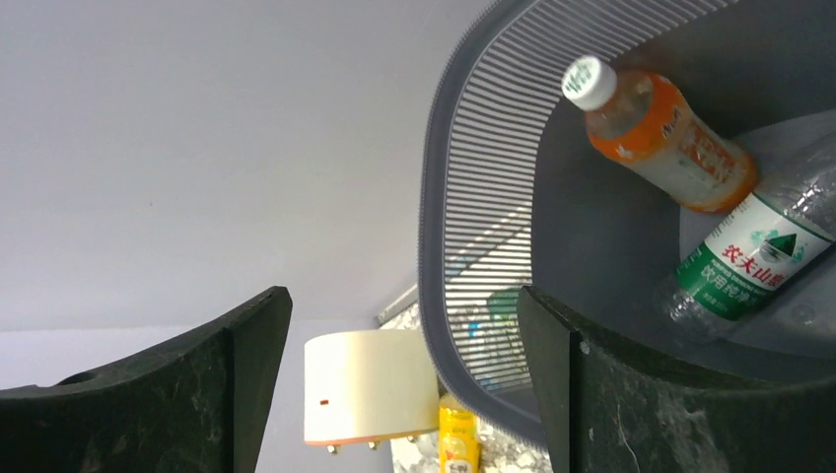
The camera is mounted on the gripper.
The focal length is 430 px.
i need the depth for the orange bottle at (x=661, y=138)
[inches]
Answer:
Around 11.7 inches.
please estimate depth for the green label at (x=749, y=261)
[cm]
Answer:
It's 32.5 centimeters away.
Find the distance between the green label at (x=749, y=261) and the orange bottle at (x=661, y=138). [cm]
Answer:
Approximately 12.5 centimeters.
